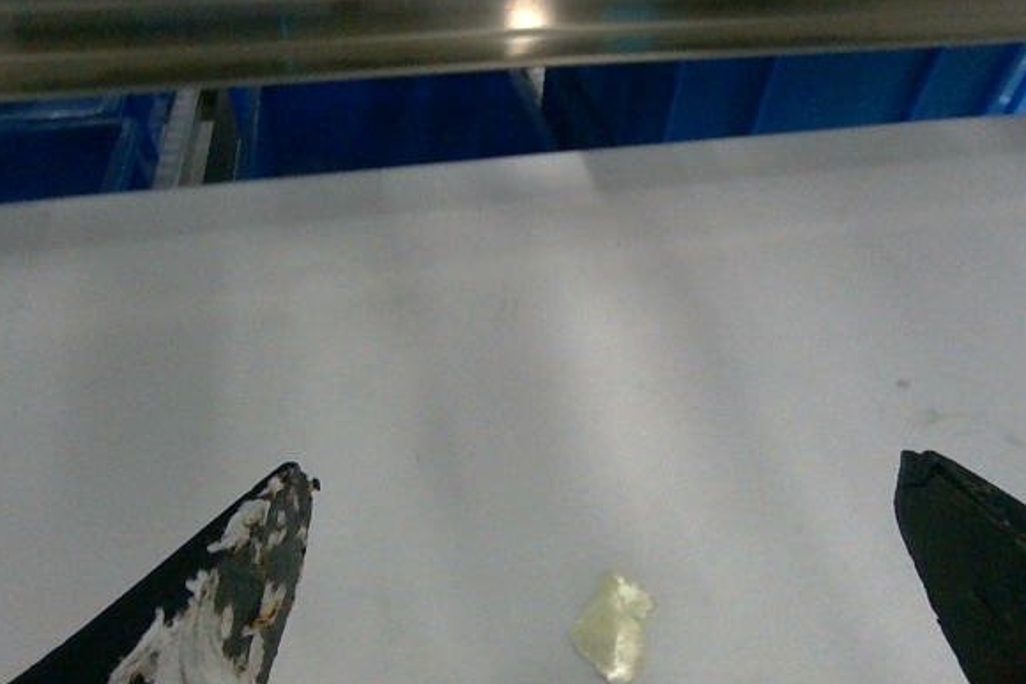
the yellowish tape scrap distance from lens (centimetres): 24.1
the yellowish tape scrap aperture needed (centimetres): 2.4
